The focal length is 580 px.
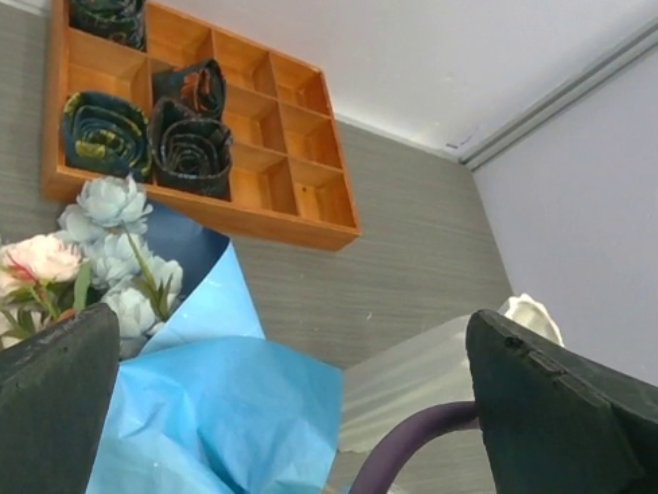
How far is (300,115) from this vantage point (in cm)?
73.4

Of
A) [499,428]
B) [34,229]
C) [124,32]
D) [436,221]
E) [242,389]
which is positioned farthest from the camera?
[436,221]

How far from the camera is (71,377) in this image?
0.380ft

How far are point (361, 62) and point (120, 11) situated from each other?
34.1 cm

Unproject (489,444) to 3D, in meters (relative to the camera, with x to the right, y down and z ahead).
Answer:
(0.036, 0.045, 0.134)

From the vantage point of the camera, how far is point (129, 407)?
0.41 metres

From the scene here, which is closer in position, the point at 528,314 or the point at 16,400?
the point at 16,400

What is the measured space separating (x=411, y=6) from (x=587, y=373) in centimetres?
70.6

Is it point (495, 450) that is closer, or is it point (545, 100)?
point (495, 450)

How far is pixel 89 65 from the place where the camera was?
0.58m

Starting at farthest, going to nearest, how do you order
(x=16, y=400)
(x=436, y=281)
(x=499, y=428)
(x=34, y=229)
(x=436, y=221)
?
(x=436, y=221), (x=436, y=281), (x=34, y=229), (x=499, y=428), (x=16, y=400)

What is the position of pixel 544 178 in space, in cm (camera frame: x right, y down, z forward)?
(34.5, -11.0, 95.3)

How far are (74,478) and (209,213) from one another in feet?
1.54

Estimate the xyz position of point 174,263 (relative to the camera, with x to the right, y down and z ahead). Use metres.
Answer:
(-0.132, 0.014, 0.487)

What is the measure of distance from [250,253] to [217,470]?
244 mm

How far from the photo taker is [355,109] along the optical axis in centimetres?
87.4

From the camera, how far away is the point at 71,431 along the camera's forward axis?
0.381 ft

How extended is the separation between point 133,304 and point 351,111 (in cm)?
53.0

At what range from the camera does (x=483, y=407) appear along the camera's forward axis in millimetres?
136

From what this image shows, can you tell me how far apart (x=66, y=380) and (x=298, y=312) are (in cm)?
52.1

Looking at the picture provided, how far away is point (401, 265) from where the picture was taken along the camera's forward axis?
78.4 cm

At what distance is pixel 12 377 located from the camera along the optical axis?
9.3 cm

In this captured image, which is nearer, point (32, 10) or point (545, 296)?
point (32, 10)
